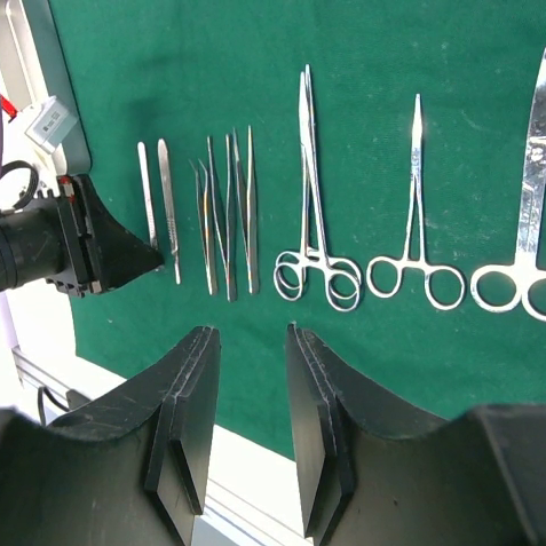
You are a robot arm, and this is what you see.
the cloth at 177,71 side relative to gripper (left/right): left
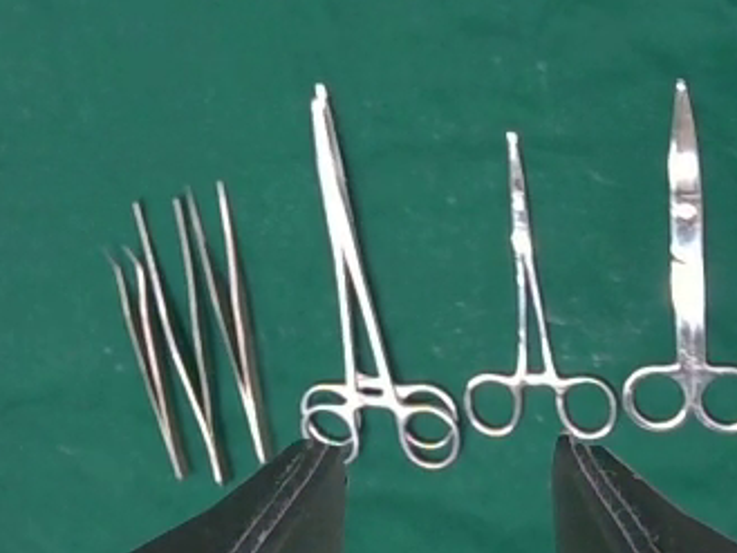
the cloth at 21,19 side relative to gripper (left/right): left
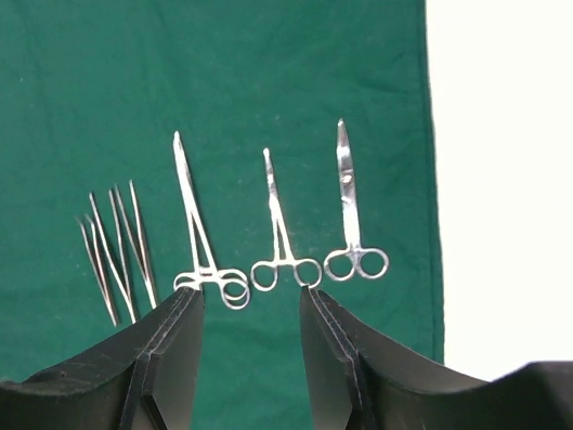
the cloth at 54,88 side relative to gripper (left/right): left
